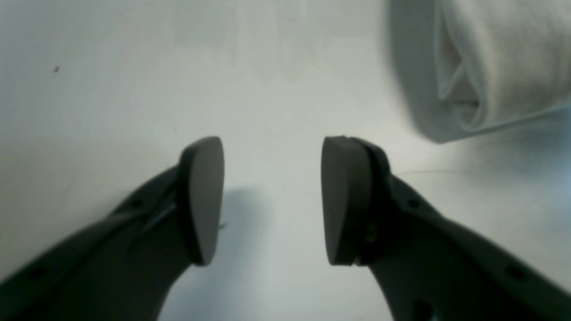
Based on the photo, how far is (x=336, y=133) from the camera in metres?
0.159

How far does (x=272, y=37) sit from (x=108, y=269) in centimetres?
14.1

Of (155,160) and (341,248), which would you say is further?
(155,160)

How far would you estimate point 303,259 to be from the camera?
14.7 cm

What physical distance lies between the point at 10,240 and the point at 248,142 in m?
0.128

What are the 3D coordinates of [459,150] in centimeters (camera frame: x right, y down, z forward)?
(9.4, -0.5, 16.2)

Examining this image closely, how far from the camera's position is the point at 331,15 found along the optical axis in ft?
0.554

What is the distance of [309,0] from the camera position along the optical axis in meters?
0.170

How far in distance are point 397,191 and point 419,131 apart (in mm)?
91

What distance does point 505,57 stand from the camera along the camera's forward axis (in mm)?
133

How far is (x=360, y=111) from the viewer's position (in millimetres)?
161

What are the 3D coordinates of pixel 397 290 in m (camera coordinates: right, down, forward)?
(0.030, 0.035, 0.080)

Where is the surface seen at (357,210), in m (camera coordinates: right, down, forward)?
(0.020, 0.014, 0.081)

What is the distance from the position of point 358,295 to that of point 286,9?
156 mm

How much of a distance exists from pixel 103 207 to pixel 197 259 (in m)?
0.085

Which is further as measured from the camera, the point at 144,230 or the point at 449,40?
the point at 449,40

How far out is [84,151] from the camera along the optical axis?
150 millimetres

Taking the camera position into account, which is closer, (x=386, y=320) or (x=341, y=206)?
(x=341, y=206)

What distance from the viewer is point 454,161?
0.529 feet

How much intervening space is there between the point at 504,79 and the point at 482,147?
43mm

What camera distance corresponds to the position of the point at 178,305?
14.1 cm
